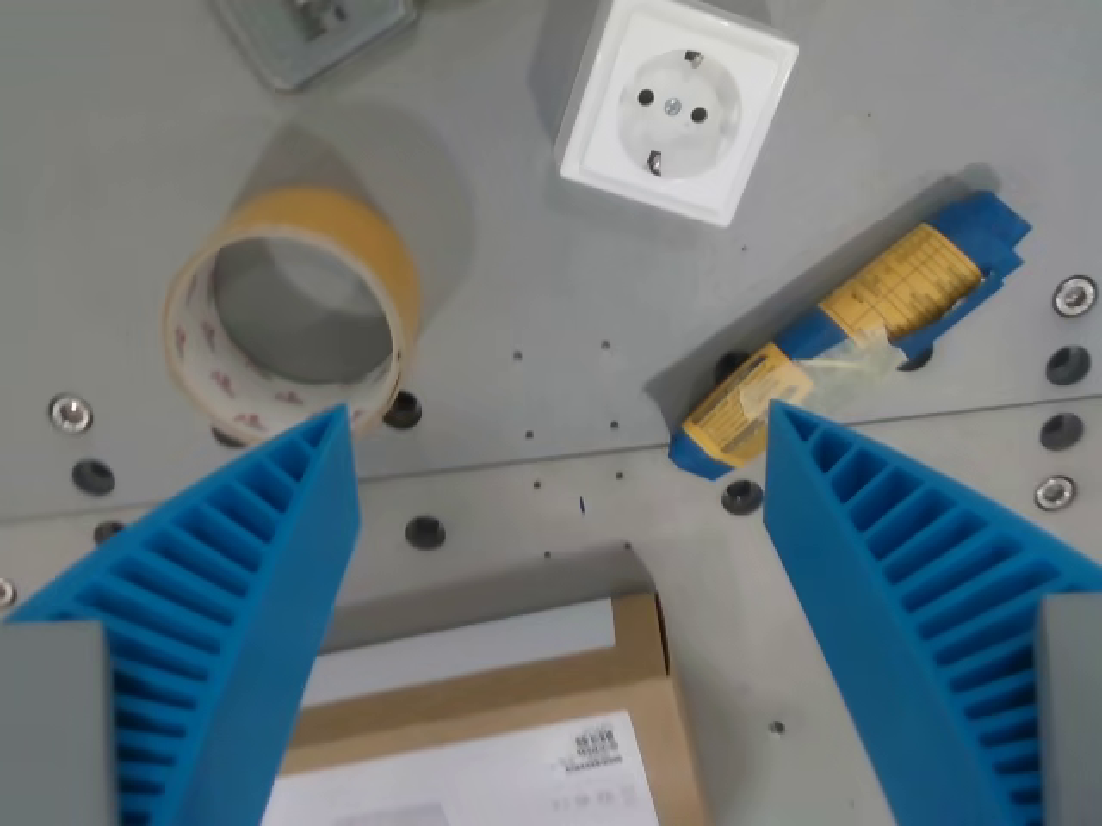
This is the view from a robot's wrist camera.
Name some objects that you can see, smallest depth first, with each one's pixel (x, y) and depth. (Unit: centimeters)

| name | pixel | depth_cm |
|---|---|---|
| white power socket | [674, 104] | 35.0 |
| blue yellow tool | [947, 265] | 38.1 |
| yellow tape roll | [245, 401] | 39.7 |
| cardboard box | [574, 715] | 42.9 |

